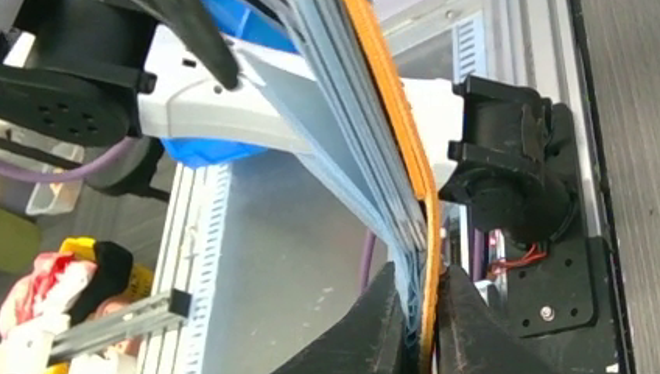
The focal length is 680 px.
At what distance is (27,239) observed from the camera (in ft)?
10.633

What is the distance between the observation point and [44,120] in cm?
41.3

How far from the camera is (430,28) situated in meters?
0.736

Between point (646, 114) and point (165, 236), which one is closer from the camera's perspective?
point (646, 114)

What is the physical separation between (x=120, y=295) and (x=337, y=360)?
7.657 ft

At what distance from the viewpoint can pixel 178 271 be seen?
0.865 m

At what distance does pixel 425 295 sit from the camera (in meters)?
0.106

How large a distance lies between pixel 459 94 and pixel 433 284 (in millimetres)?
348

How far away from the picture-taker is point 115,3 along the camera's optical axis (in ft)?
1.347

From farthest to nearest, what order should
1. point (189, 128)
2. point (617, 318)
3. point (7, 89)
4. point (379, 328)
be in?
point (617, 318), point (189, 128), point (7, 89), point (379, 328)

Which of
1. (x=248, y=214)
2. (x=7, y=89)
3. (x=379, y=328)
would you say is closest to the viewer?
(x=379, y=328)

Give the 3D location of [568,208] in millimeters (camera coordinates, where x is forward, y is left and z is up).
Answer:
(497, -184, -16)

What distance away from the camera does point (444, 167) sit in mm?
421

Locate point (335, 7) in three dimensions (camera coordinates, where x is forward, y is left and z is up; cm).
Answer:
(11.2, -0.1, 2.9)

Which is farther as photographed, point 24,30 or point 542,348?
point 542,348

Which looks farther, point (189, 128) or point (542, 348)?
point (542, 348)

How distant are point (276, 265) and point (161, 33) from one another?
380 mm

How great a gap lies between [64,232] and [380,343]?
3.252m

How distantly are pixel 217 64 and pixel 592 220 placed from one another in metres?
0.414

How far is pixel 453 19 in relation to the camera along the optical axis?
71.5 centimetres

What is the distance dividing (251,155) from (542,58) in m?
0.404

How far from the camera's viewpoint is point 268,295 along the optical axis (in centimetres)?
73.5

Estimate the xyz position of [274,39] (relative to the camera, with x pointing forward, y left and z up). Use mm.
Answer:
(760, 57, 161)
